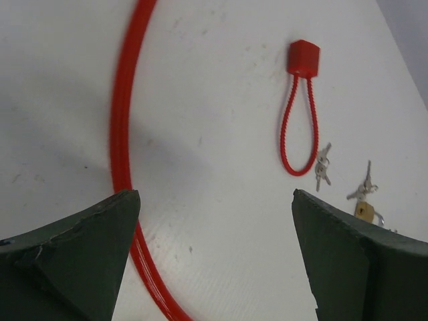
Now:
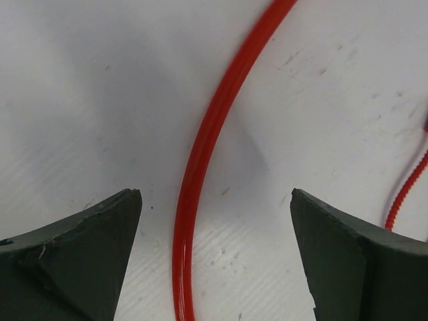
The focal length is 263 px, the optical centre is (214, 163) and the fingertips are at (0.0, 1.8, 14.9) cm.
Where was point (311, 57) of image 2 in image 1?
[192, 21]
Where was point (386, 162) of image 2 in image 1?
[268, 98]
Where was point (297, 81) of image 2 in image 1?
[187, 40]
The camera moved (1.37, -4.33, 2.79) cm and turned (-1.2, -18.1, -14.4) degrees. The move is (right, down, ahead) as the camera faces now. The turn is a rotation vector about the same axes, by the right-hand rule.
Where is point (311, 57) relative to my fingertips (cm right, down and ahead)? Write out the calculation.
Same point in image 1: (192, 21)
Lens distortion: small
With the camera's turn undone = (192, 21) rotated by (1.2, 18.1, 14.4) degrees = (315, 17)
Disparity in y = 17 - 57 = -40 px
Pixels from centre = 17 - 163 = -146 px
Depth = (focal length * move down - pixels from centre * move ahead) / disparity = (263 * (-4.33) - (-146) * 2.79) / (-40) = (-1138.79 - (-407.34)) / (-40) = -731.45 / (-40) = 18.3 cm
Right of the camera ≈ 6.9 cm
Down from the camera ≈ -7.4 cm
Offset = (right, down, depth) - fingertips = (6.9, -7.4, 18.3) - (0.0, 1.8, 14.9) = (6.9, -9.2, 3.4) cm
If I closed now, would that point be between the fingertips? no
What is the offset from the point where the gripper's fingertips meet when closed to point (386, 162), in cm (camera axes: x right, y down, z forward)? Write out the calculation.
Same point in image 1: (268, 98)
Lens distortion: small
With the camera's turn undone = (268, 98) rotated by (1.2, 18.1, 14.4) degrees = (382, 112)
Disparity in y = 112 - 162 = -50 px
Pixels from centre = 112 - 163 = -51 px
Depth = (focal length * move down - pixels from centre * move ahead) / disparity = (263 * (-4.33) - (-51) * 2.79) / (-50) = (-1138.79 - (-142.29)) / (-50) = -996.5 / (-50) = 19.9 cm
Right of the camera = (x - centre x) * depth / focal length = (386 - 214) * 19.9 / 263 = 13.0 cm
Down from the camera = (y - centre y) * depth / focal length = (162 - 163) * 19.9 / 263 = -0.1 cm
Offset = (right, down, depth) - fingertips = (13.0, -0.1, 19.9) - (0.0, 1.8, 14.9) = (13.0, -1.9, 5.0) cm
If I closed now, would that point be between the fingertips? no
